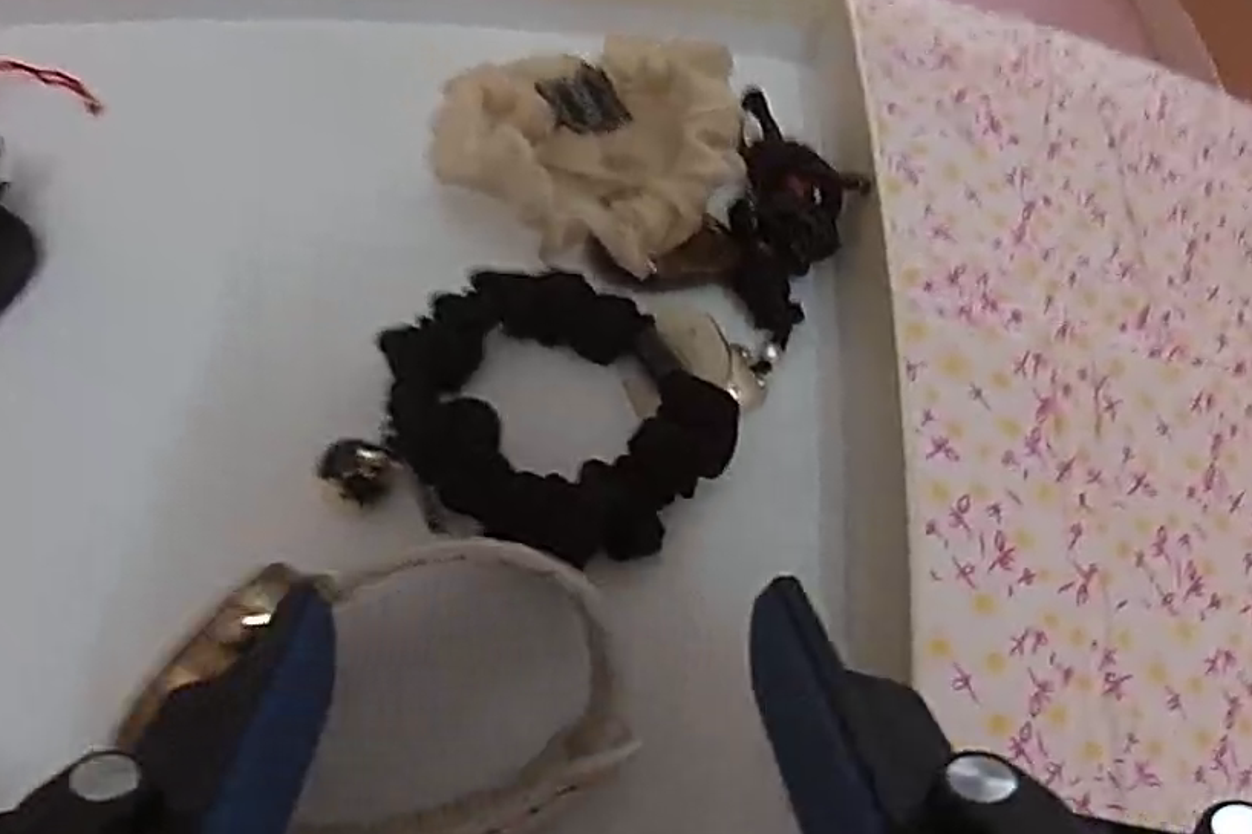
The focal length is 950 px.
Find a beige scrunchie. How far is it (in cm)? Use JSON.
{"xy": [640, 182], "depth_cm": 19.3}
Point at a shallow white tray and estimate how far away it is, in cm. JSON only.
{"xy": [88, 465], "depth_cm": 18.3}
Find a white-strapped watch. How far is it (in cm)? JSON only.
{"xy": [590, 749], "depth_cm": 15.0}
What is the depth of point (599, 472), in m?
0.169
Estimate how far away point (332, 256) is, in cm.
21.2
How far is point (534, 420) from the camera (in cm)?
18.9
